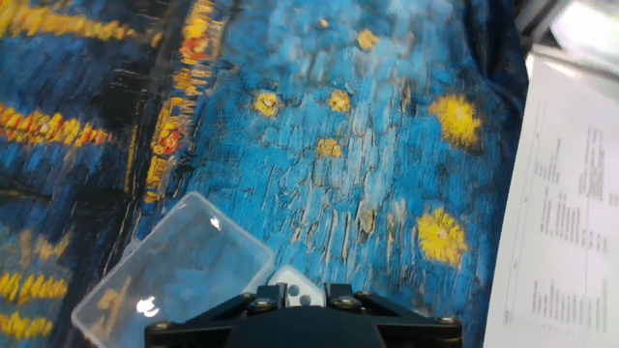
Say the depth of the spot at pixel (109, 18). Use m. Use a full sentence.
From the viewpoint of this photo, the spot at pixel (109, 18) is 0.41 m away.
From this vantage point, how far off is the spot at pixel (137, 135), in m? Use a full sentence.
Along the camera's viewing axis, the spot at pixel (137, 135) is 0.38 m out.
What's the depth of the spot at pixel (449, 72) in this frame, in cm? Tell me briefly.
The spot at pixel (449, 72) sits 40 cm from the camera.
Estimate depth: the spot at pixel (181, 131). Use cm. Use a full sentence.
From the viewpoint of this photo, the spot at pixel (181, 131) is 38 cm away.
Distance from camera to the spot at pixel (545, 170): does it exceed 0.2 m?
Yes.
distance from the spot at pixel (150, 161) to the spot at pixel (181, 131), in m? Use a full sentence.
The estimated distance from the spot at pixel (181, 131) to the spot at pixel (150, 161) is 0.04 m.
